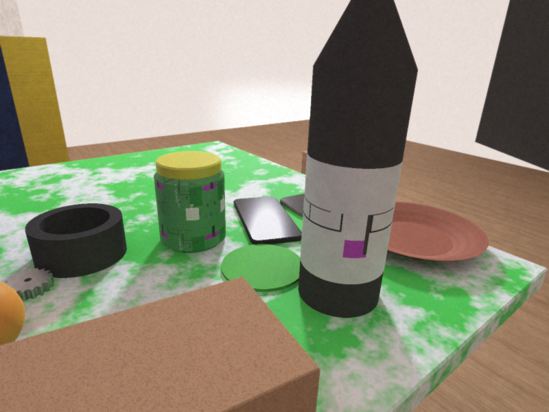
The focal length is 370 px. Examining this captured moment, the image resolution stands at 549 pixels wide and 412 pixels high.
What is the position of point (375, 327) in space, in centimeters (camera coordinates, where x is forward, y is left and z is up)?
(35.7, -9.7, -11.7)

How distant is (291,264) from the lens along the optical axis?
44.8cm

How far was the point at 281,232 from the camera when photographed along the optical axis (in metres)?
0.52

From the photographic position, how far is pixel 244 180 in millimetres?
739

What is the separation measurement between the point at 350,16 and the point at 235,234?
0.32 metres

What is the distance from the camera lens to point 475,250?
0.46 metres

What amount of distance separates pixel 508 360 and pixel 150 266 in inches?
63.59

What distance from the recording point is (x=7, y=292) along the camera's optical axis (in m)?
0.30

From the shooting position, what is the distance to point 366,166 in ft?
1.00

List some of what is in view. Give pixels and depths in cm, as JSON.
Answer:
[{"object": "plate", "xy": [434, 234], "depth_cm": 53.5}, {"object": "gear", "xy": [31, 283], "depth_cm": 38.6}, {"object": "phone", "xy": [266, 221], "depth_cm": 54.9}]

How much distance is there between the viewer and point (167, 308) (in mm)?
243

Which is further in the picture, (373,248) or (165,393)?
(373,248)

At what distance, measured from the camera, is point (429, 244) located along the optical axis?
0.51 m

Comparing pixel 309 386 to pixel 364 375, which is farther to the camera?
pixel 364 375

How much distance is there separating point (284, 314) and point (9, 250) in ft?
1.19

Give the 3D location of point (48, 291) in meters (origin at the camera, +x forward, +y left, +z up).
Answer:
(0.392, 0.241, -0.091)

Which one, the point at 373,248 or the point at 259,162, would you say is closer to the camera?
the point at 373,248

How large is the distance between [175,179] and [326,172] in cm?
19.9
